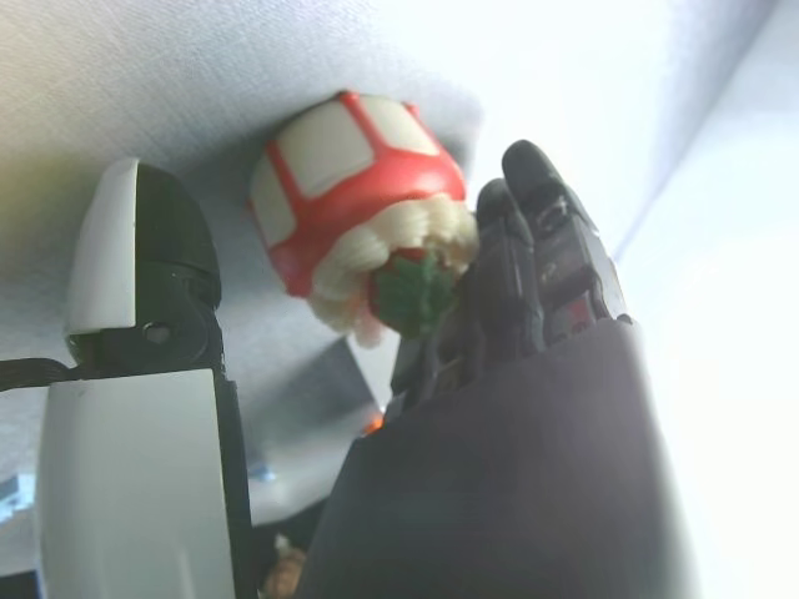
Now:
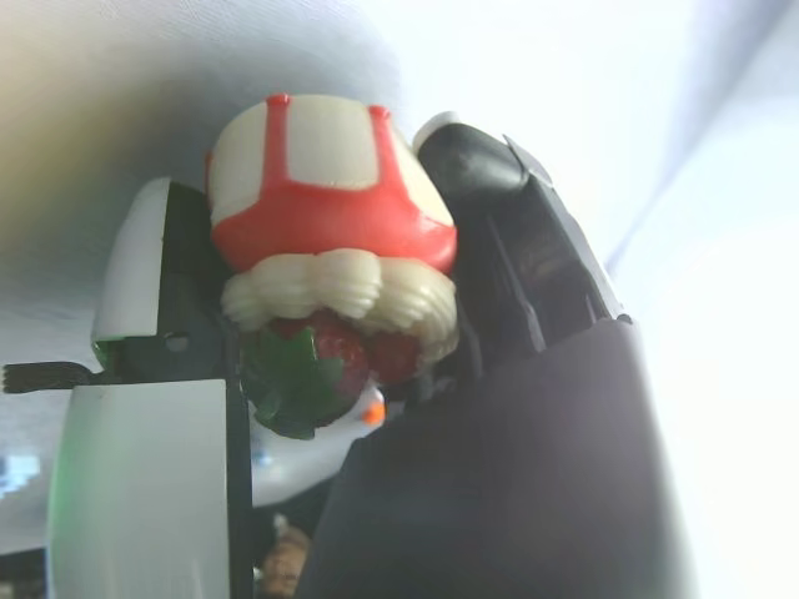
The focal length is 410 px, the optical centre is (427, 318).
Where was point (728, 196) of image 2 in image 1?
[718, 203]
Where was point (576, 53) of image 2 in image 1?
[561, 73]
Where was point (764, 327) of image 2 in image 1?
[760, 330]
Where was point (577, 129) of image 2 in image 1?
[566, 143]
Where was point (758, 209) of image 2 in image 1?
[748, 214]
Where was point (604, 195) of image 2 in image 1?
[597, 205]
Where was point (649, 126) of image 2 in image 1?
[637, 138]
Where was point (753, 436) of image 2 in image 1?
[755, 439]
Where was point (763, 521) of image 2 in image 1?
[769, 524]
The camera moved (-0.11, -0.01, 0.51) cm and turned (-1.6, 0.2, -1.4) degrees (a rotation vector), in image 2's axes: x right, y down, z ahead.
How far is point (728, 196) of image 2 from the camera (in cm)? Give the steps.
Match in image 1: (718, 203)
Lens distortion: small
With the camera's turn undone = (718, 203) rotated by (1.6, -0.2, 1.4) degrees = (721, 198)
Shift in x = 721 - 728 = -7 px, too small to triangulate
Depth by eye: about 26.7 cm
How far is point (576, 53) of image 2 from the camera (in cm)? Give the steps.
Match in image 1: (561, 73)
Lens distortion: small
With the camera's turn undone = (561, 73) rotated by (1.6, -0.2, 1.4) degrees = (568, 61)
Shift in x = 568 - 576 = -8 px, too small to triangulate
Depth by eye: about 14.7 cm
